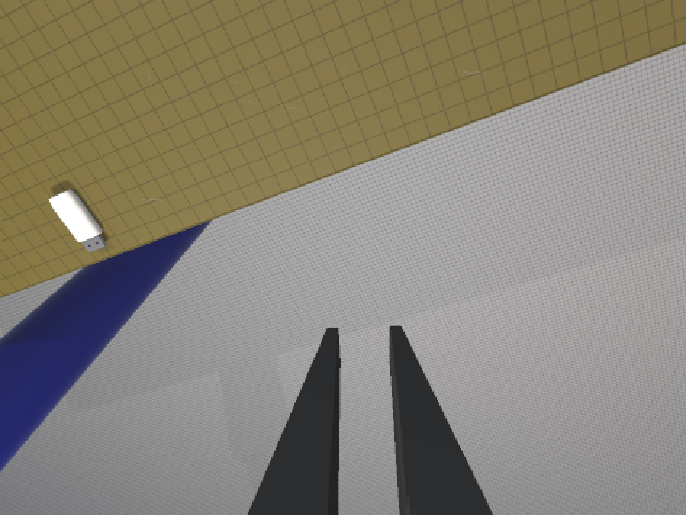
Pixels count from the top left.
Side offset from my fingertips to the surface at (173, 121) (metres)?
Roughly 0.112 m left.
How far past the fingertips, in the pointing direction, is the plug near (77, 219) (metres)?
0.194 m along the approach axis.
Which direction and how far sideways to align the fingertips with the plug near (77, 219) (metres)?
I'd say 0.187 m left.
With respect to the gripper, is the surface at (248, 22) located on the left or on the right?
Left for the surface at (248, 22).
